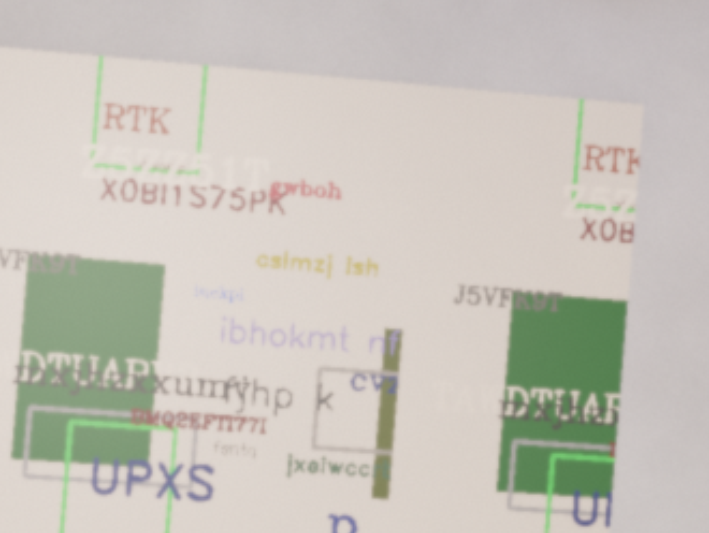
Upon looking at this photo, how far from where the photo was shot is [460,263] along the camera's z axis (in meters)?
0.457

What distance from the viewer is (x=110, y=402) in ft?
1.470

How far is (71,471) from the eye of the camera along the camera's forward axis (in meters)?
0.447

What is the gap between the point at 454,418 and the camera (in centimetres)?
45.8

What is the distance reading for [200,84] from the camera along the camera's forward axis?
44.8 centimetres

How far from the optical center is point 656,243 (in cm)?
46.3

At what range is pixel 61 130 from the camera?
1.459 ft
